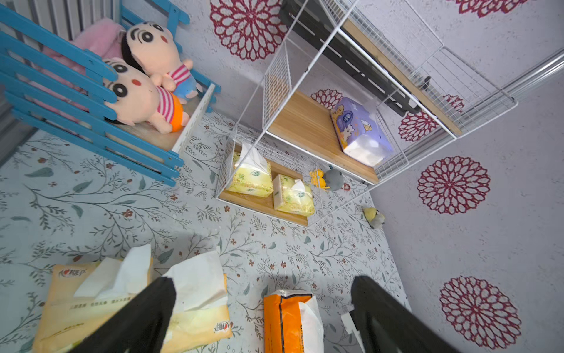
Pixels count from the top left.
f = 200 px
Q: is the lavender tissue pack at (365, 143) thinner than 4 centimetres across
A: No.
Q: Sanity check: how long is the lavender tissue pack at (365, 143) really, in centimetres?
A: around 16.4 centimetres
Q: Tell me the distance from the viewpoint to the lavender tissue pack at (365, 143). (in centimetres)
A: I'd say 40.9 centimetres.
